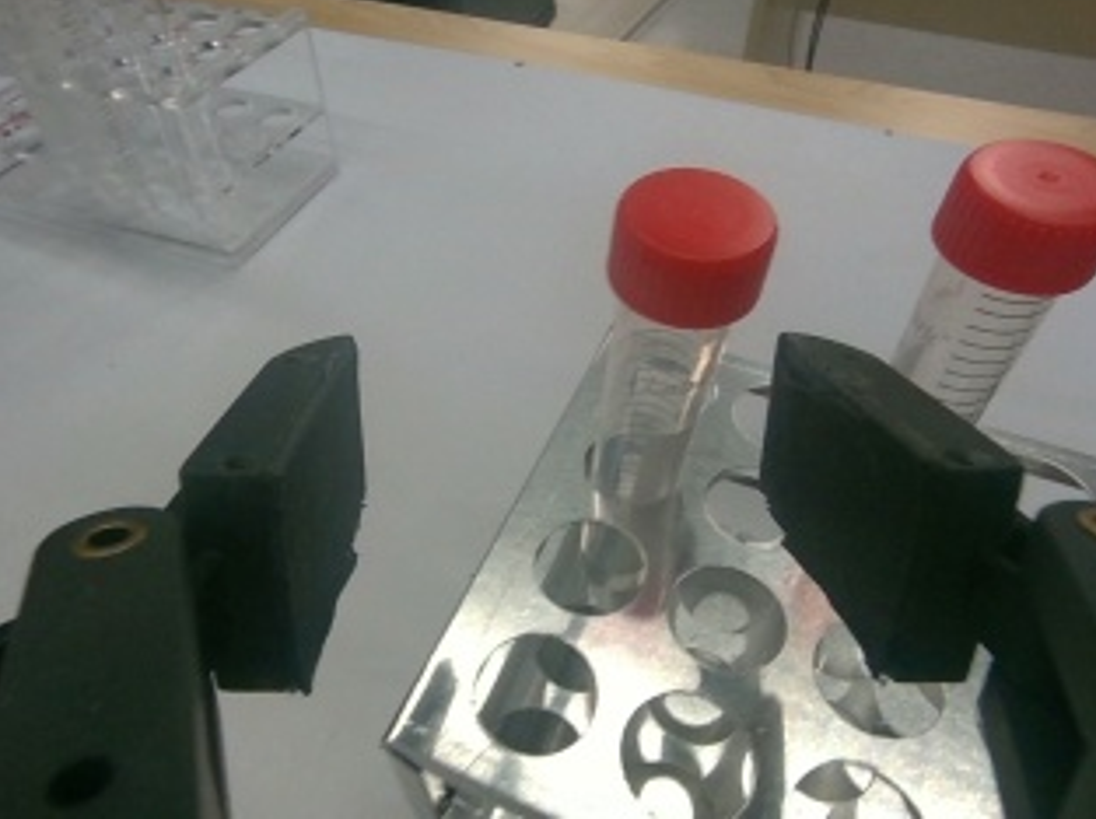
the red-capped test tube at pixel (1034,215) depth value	95 millimeters
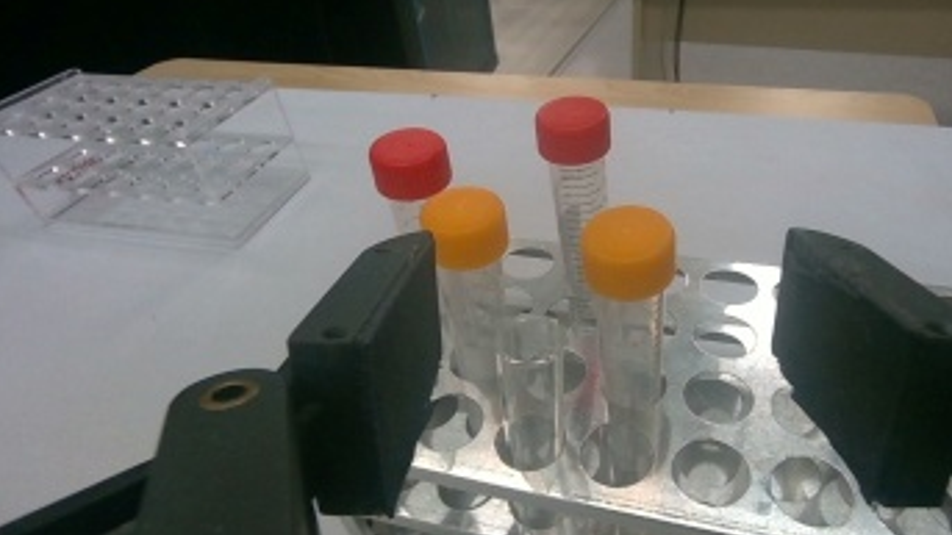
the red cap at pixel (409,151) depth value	159 millimeters
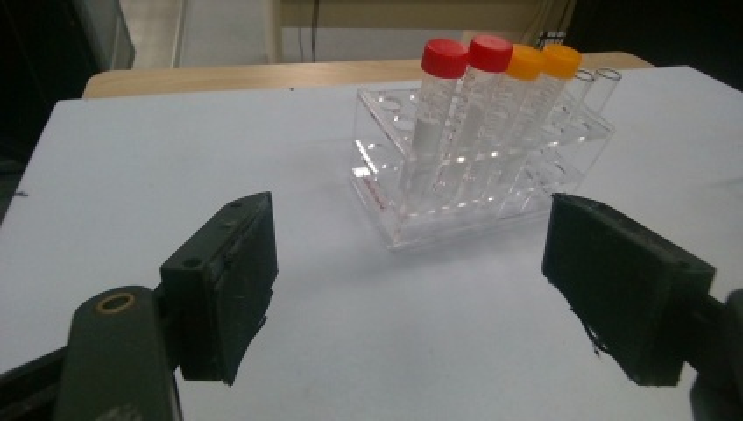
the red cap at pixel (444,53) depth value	173 millimeters
